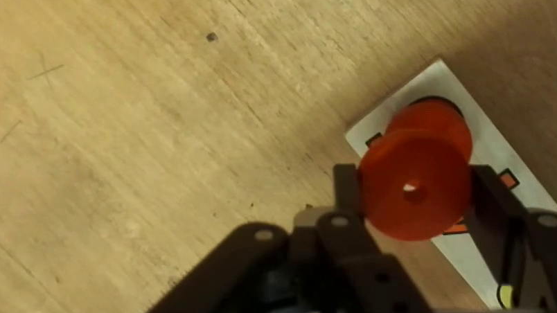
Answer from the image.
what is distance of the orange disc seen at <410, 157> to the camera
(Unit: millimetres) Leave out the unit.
153
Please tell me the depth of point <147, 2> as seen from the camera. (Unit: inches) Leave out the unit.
9.2
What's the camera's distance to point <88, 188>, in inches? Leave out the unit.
10.6
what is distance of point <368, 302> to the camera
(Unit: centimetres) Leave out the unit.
9.0
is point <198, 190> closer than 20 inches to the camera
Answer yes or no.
Yes
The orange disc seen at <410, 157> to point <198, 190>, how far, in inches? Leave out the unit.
5.2
